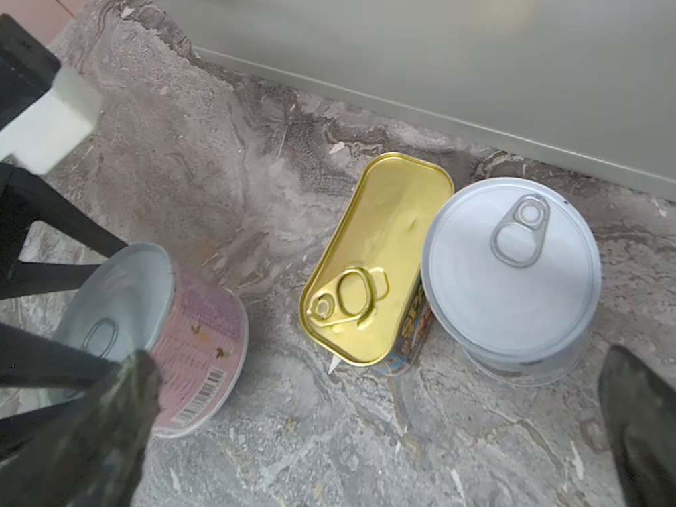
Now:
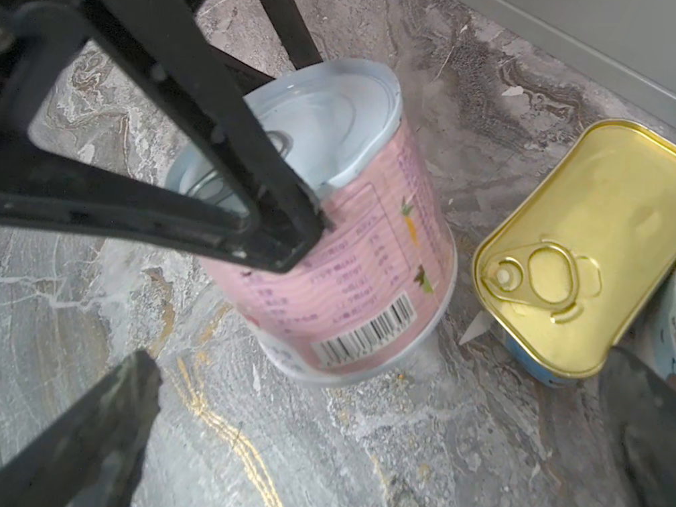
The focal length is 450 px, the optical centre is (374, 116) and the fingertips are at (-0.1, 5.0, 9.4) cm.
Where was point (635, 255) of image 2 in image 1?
[407, 252]
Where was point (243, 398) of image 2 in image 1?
[167, 502]
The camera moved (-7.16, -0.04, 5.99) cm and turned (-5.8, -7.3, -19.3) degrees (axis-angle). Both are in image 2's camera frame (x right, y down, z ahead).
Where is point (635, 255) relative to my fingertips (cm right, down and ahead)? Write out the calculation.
Match in image 1: (407, 252)
Lens distortion: small
Without the rotation = (407, 252) rotated by (5.8, 7.3, 19.3) degrees = (424, 218)
Shift in x = 424 - 635 = -211 px
Pixels from centre = 424 - 374 = 50 px
Depth = (focal length * move right - pixels from centre * move ahead) / shift = (450 * (-7.16) - 50 * 5.99) / (-211) = (-3222 - 299.5) / (-211) = -3521.5 / (-211) = 16.7 cm
Right of the camera: about 9.8 cm
Down from the camera: about 4.9 cm
Offset = (right, down, depth) - fingertips = (9.8, 4.9, 16.7) - (-0.1, 5.0, 9.4) = (9.9, -0.1, 7.3) cm
Between the fingers? no
